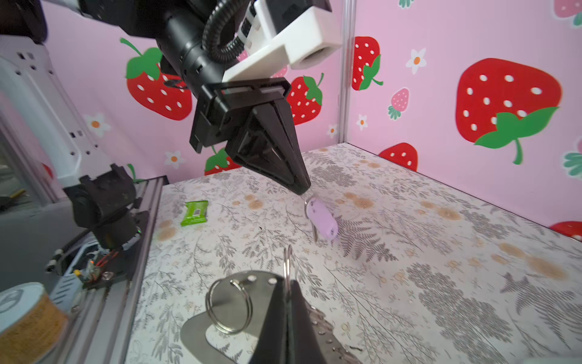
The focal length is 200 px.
For a narrow frame that holds only half the photo, left or right, which half should go in so the green packet located at column 195, row 216 is included? -> Left
If the gripper's shell got scuffed by the green packet located at column 195, row 216, which side, right or left in the camera's view, would the scuff most likely be on? -> Left
Would a depth camera at this viewpoint give the lilac key located at column 316, row 209 a lesser depth reading than the green packet located at column 195, row 216? -> Yes
